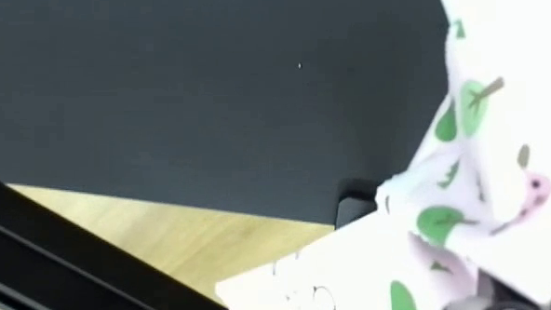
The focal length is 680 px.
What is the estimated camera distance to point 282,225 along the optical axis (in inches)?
59.57

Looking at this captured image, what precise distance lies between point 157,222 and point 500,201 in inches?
59.02

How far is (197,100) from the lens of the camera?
0.488 metres

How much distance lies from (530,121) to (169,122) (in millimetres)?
382

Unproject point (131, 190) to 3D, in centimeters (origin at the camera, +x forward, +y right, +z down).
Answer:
(54.7, -10.7, 2.8)

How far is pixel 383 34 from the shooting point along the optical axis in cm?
42.8

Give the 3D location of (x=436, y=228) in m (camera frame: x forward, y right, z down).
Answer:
(0.157, 0.038, 0.017)

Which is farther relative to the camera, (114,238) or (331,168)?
(114,238)

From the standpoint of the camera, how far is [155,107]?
1.639 feet

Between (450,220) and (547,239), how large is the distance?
0.024m

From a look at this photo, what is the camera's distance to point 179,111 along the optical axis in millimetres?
497

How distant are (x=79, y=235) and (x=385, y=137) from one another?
206 mm

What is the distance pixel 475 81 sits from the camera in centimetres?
15.2

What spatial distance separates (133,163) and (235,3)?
155 millimetres

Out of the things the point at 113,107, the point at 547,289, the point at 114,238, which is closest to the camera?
the point at 547,289

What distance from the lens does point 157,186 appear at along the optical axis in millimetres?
538

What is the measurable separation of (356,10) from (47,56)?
21.4cm

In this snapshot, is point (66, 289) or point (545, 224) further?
point (66, 289)

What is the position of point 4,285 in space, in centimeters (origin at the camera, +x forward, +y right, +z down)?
(34.0, -12.3, 6.1)

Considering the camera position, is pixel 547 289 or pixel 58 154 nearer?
pixel 547 289

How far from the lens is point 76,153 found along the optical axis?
1.766 ft

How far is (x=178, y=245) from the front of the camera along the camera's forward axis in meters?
1.632

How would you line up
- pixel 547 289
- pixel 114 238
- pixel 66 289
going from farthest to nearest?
pixel 114 238 → pixel 66 289 → pixel 547 289
